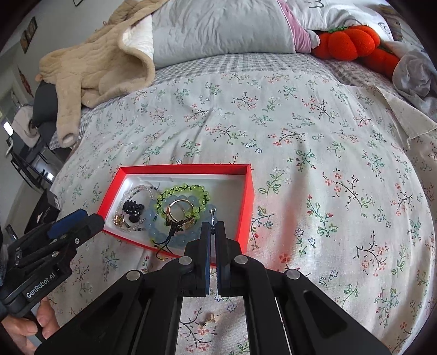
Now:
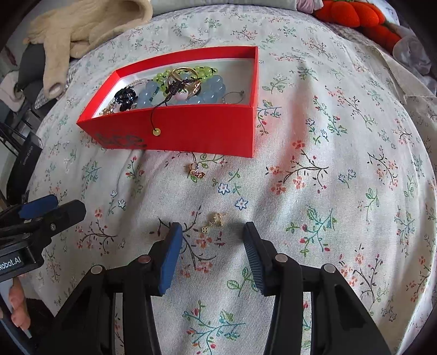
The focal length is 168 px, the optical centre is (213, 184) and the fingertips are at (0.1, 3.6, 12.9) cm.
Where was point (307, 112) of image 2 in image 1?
[298, 220]
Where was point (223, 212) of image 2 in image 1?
[217, 313]
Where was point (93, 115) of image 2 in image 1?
[107, 218]
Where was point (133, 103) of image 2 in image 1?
[140, 216]
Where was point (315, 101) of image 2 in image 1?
[308, 203]
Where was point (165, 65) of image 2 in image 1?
[165, 174]
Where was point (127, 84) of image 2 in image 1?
[133, 184]
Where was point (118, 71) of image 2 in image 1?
[123, 169]
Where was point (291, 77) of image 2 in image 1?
[288, 169]
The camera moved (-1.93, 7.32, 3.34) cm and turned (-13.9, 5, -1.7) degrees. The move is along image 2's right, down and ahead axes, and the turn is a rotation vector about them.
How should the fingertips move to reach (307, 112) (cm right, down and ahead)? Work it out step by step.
Same point in image 1: (298, 220)
Lens distortion: too large to triangulate
Estimated depth ≈ 14.2 cm
Right of the camera ≈ 9.6 cm
Down from the camera ≈ -7.4 cm
Offset = (right, down, depth) - fingertips = (9.6, -7.4, 14.2) - (0.1, 3.6, 12.9) = (9.5, -11.0, 1.3) cm
If I closed now, would that point be between the fingertips? no
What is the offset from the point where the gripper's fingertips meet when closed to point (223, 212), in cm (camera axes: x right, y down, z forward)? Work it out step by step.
Same point in image 1: (217, 313)
Lens distortion: too large to triangulate
Estimated depth ≈ 12.6 cm
Right of the camera = (x - centre x) * depth / focal length = (223 - 213) * 12.6 / 168 = 0.8 cm
Down from the camera = (y - centre y) * depth / focal length = (212 - 184) * 12.6 / 168 = 2.1 cm
Offset = (right, down, depth) - fingertips = (0.8, 2.1, 12.6) - (0.1, 3.6, 12.9) = (0.7, -1.5, -0.3) cm
If I closed now, would that point be between the fingertips? maybe
